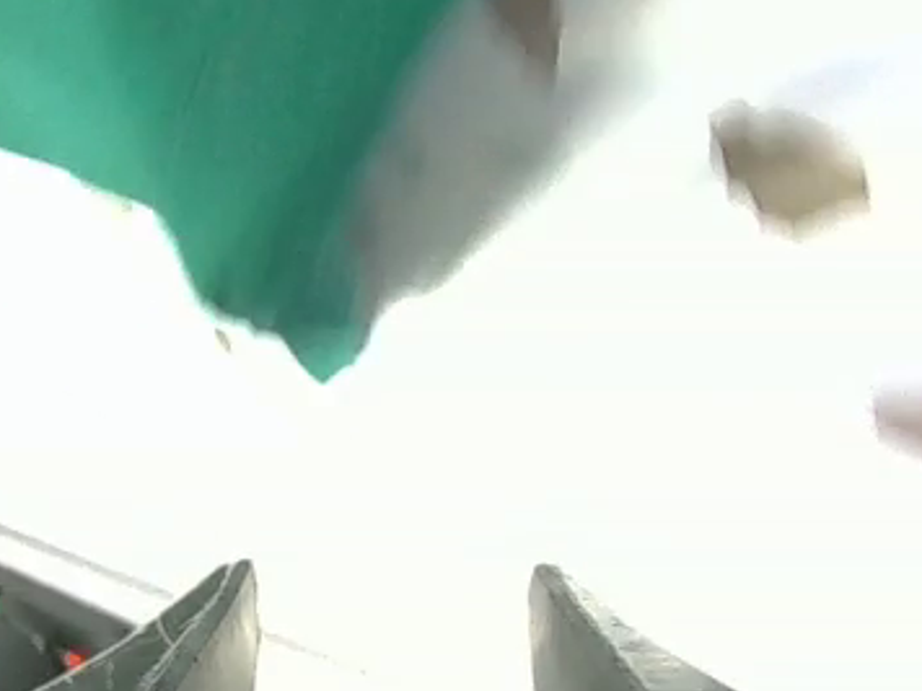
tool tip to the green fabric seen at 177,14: 10 cm
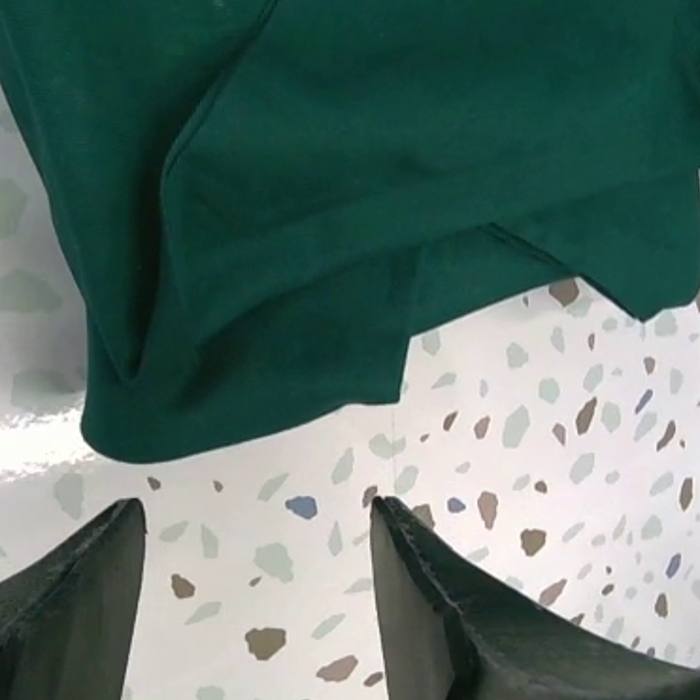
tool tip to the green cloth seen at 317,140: 10 cm
